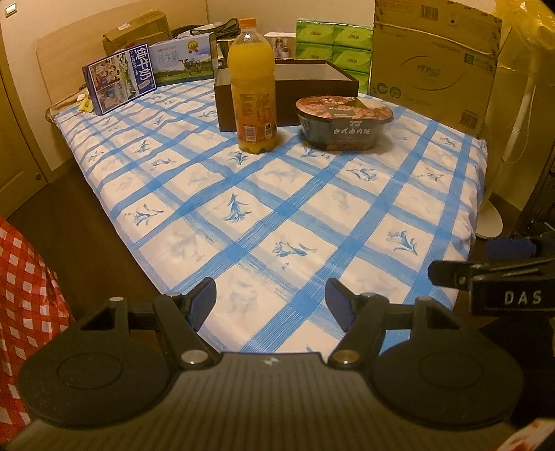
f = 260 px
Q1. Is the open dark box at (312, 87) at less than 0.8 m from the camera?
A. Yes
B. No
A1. A. Yes

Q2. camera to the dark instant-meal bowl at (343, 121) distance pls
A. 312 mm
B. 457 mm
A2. B. 457 mm

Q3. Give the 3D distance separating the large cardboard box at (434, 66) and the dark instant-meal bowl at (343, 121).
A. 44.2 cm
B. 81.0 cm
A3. A. 44.2 cm

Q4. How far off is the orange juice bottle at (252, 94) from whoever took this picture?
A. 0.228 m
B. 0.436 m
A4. B. 0.436 m

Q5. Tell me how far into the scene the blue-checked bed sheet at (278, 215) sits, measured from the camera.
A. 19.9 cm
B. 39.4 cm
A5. B. 39.4 cm

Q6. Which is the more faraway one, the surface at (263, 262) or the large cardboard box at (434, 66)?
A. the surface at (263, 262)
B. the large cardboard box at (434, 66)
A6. B. the large cardboard box at (434, 66)

